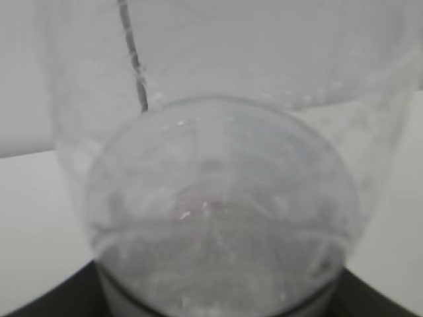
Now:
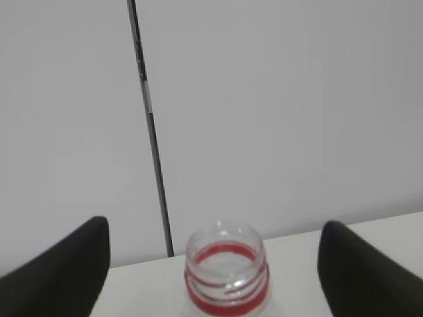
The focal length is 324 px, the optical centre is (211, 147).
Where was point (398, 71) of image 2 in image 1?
out of view
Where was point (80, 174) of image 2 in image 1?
[23, 22]
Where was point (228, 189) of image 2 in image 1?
[215, 54]
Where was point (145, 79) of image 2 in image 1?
out of view
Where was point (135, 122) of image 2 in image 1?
out of view
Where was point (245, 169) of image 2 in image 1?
[236, 26]
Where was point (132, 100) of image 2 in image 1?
out of view
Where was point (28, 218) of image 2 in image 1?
out of view
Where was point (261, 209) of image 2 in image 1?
[255, 83]
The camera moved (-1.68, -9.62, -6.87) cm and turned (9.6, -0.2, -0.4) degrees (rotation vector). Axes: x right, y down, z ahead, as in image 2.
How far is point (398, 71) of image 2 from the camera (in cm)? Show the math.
In image 1: out of view, so can't triangulate
Depth ≈ 41.2 cm
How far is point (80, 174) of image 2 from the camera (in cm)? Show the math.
In image 1: (23, 22)
Lens distortion: small
Without the rotation = (23, 22) rotated by (-9.6, 0.2, 0.4) degrees = (34, 80)
Parallax in y = 80 - 174 = -94 px
Pixels from centre = 80 - 147 = -67 px
Depth = (focal length · move down - pixels from centre · move ahead) / parallax = (324 · (-9.62) - (-67) · (-6.87)) / (-94) = (-3116.88 - 460.29) / (-94) = -3577.17 / (-94) = 38.1 cm
